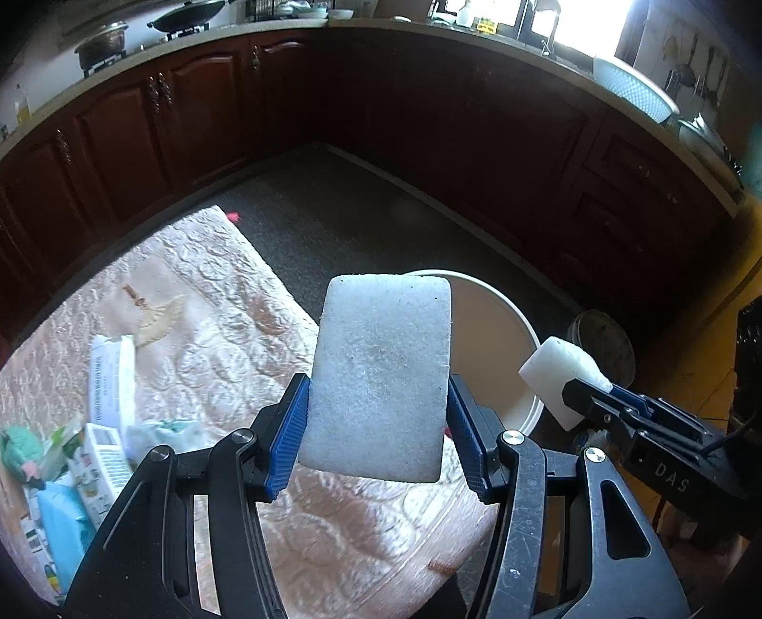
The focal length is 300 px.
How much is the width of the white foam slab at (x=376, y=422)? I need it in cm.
5.2 cm
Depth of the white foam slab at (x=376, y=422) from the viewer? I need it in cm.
10.0 cm
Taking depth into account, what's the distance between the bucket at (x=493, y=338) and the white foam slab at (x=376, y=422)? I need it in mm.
395 mm
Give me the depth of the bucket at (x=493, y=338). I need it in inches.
17.6 in
